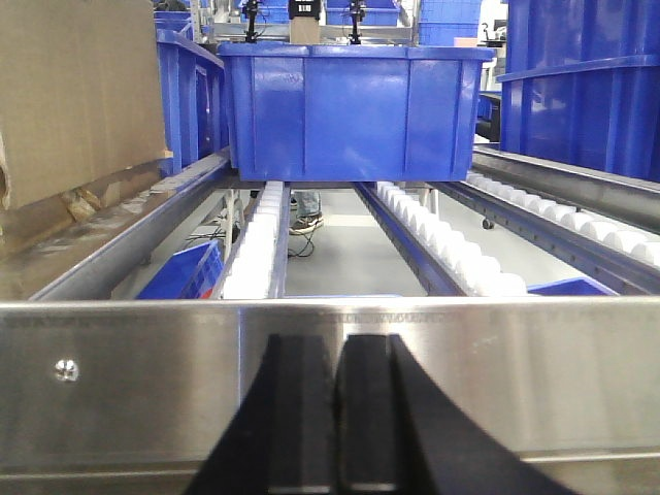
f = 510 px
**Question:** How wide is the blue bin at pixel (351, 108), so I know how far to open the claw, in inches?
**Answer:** That'd be about 7.0 in.

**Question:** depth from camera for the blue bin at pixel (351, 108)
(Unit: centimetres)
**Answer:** Looks like 67.8 cm.

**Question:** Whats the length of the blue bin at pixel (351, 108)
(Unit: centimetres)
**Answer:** It's 33.9 cm long.

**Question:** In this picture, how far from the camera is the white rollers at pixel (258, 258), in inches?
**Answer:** The white rollers at pixel (258, 258) sits about 13.6 in away.

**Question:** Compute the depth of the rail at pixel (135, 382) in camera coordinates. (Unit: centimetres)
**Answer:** That's 20.2 cm.

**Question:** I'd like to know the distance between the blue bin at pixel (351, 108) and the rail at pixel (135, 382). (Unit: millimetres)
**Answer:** My estimate is 535 mm.

